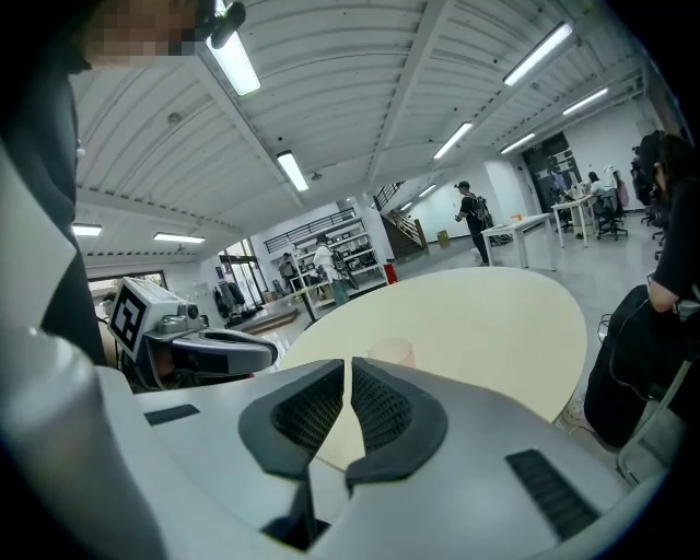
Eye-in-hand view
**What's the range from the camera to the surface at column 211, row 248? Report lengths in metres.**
4.002 metres

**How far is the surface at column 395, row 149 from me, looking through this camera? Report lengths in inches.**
109.1 inches

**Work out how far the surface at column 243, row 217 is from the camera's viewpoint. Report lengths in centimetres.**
353.9 centimetres

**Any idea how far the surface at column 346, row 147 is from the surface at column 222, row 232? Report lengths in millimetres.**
3502 millimetres

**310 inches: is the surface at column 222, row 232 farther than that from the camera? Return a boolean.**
false

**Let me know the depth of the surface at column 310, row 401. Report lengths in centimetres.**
7.1 centimetres

